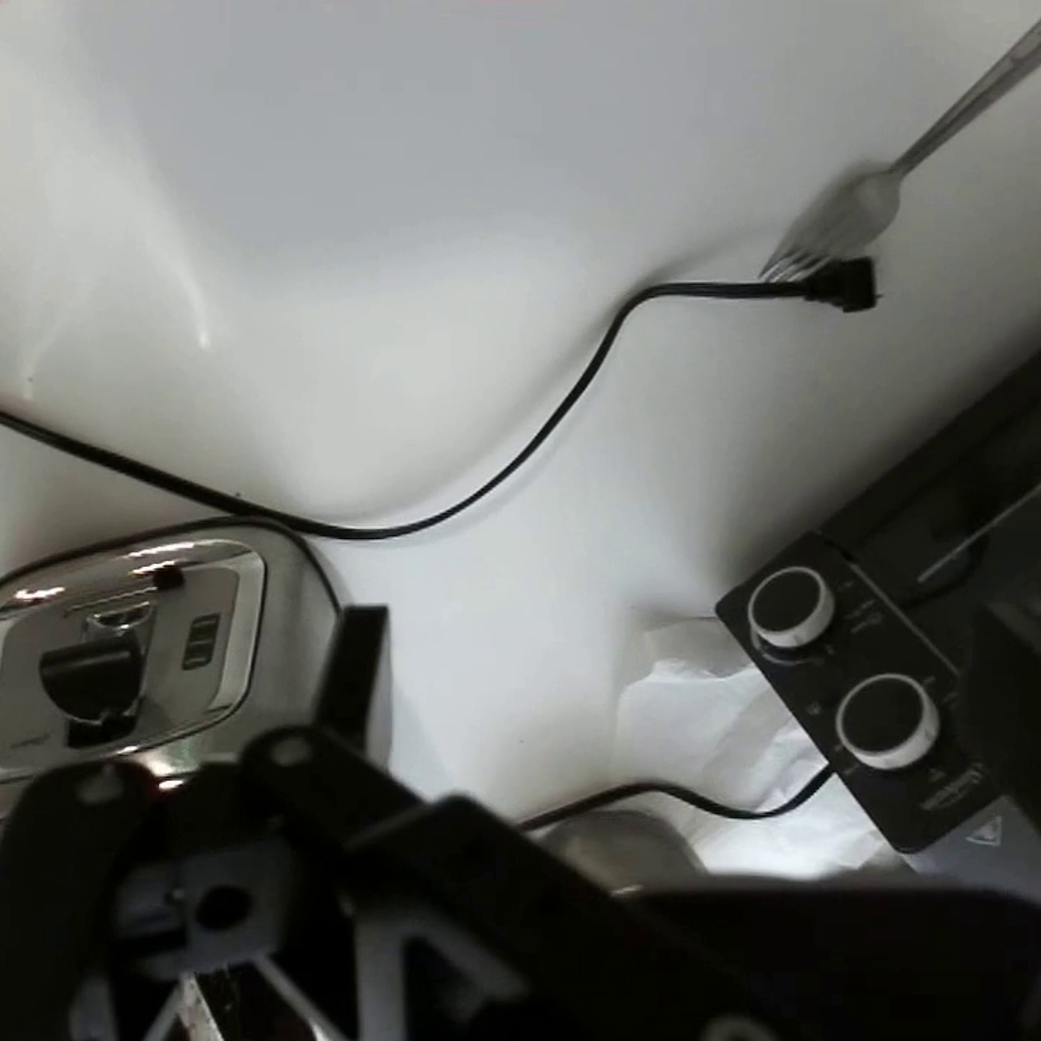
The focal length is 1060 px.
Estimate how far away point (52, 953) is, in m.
0.085
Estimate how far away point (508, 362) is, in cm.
53.2
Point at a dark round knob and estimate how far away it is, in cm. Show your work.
Location: (887, 720)
Opposite edges: (855, 685), (921, 758)
Size in pixels = √((921 − 855)² + (758 − 685)²) = 98 px
Real size ≈ 4.6 cm
Distance = focal length × real size / size in pixels = 1060 × 4.6 / 98 = 49.8 cm
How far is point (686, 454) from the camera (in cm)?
57.4
